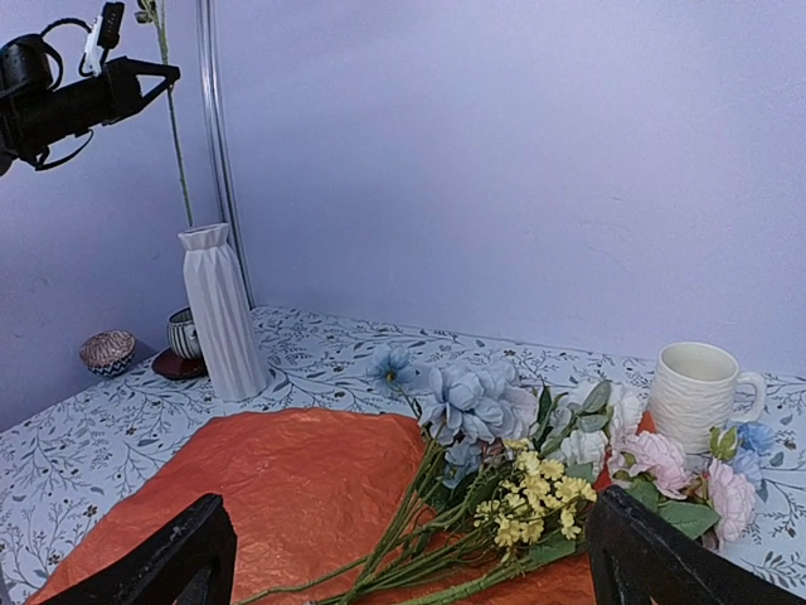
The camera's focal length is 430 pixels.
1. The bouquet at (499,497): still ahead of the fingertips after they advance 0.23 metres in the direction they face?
nope
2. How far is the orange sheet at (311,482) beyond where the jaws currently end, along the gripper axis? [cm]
20.2 centimetres
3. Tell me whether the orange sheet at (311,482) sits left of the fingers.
yep
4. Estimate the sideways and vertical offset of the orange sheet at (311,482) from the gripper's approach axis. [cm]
left 8.8 centimetres / down 22.4 centimetres
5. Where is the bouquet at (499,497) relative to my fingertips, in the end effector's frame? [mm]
right 70 millimetres / down 170 millimetres / forward 140 millimetres
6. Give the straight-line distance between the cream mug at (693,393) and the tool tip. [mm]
361 millimetres
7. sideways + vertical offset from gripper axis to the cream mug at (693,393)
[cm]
right 26.9 centimetres / down 13.3 centimetres
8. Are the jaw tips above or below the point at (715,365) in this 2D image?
below
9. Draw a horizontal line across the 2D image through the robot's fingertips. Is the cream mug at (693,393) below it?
nope
